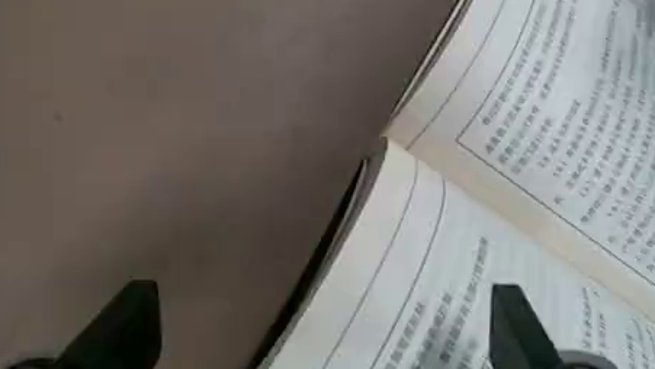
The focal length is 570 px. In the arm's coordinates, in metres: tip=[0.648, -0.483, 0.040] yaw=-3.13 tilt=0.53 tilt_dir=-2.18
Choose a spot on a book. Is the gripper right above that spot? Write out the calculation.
Book: at (596, 159)
Where the gripper would land: (326, 291)
Gap right in the picture ≈ 0.113 m
Gap up in the picture ≈ 0.050 m
Picture right, in the arm's axes = (cos(yaw), sin(yaw)) = (cos(-3.13), sin(-3.13)) = (-1.000, -0.012)
Picture up, in the arm's axes = (-sin(yaw), cos(yaw)) = (0.012, -1.000)
Move = gap right * picture right + gap up * picture up = 0.113 * (-1.000, -0.012) + 0.050 * (0.012, -1.000) = (-0.112, -0.051) m
Goal = tip + move = (0.648, -0.483) + (-0.112, -0.051) = (0.536, -0.534) m
Distance to move = sqrt((-0.112)^2 + (-0.051)^2) = 0.123 m
Lined up (within 0.02 m)? 0.123 >= 0.02, so no
